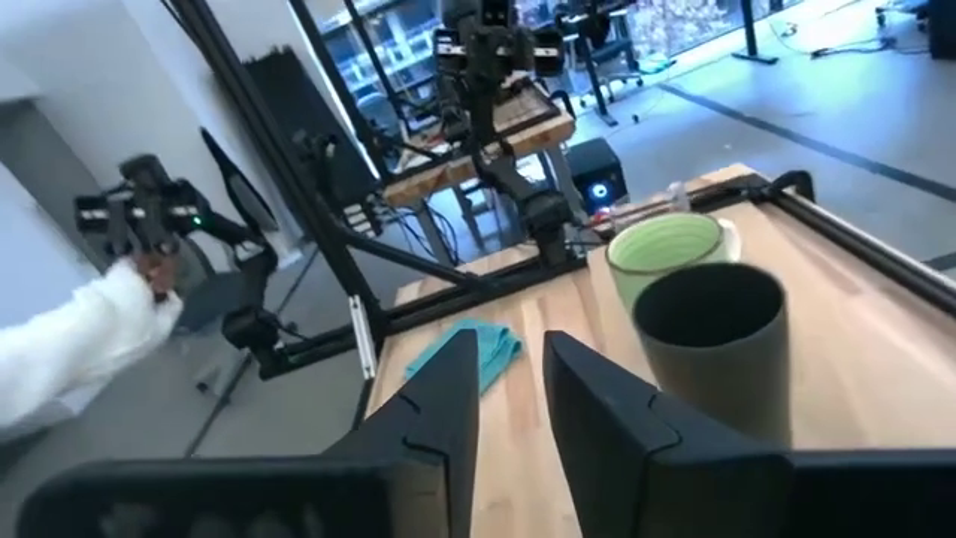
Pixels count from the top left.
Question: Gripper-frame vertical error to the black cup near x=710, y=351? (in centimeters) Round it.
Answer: 6 centimeters down

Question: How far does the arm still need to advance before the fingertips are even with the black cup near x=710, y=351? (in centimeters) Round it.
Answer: 11 centimeters

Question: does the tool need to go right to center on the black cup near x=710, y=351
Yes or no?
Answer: yes

